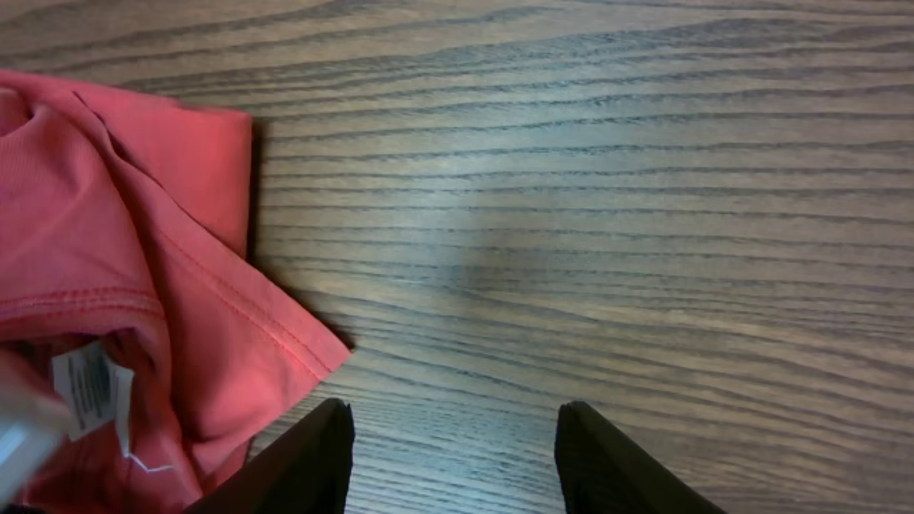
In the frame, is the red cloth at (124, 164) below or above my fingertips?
Above

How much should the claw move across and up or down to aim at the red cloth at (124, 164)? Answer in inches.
5.1 inches to the left; 1.1 inches up

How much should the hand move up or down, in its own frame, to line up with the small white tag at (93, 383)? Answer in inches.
1.7 inches down

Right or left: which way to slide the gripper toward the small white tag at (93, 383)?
Left

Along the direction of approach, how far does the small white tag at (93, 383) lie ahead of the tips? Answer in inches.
Roughly 2.4 inches

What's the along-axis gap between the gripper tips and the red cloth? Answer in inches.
Roughly 4.1 inches

